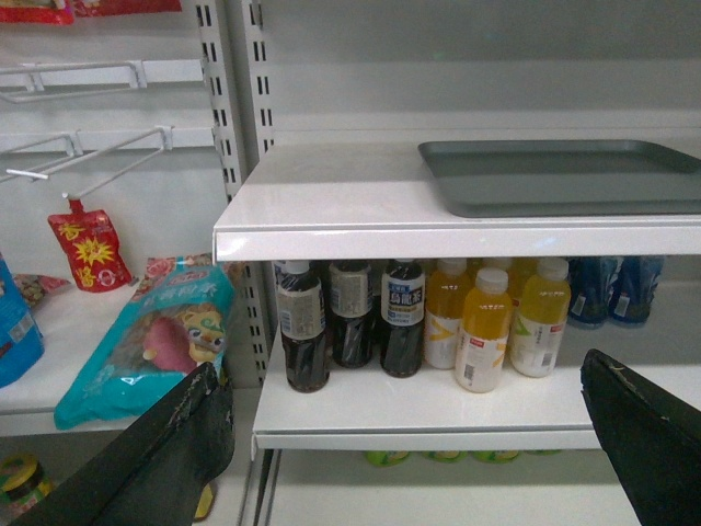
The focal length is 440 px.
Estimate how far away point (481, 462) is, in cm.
83.9
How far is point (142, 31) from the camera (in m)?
0.657
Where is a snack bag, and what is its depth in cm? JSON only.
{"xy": [154, 341], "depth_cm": 60.9}
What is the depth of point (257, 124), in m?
0.737
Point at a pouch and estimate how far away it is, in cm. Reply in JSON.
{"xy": [91, 247], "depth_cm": 77.6}
